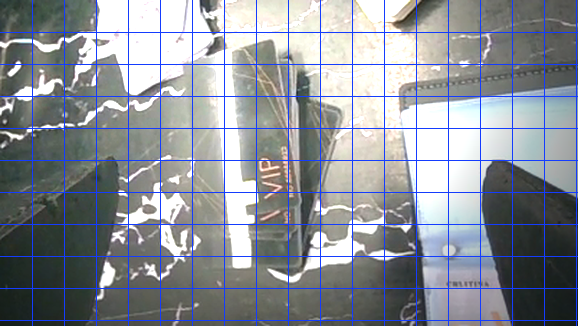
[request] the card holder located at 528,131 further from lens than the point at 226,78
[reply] no
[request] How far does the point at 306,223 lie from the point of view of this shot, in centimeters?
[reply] ~31.4 centimeters
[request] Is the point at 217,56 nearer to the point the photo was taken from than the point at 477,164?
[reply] no
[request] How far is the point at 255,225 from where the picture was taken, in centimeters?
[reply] ~31.1 centimeters
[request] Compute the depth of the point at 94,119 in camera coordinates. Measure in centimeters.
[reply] ~36.8 centimeters
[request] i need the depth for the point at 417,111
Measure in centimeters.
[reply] ~28.3 centimeters
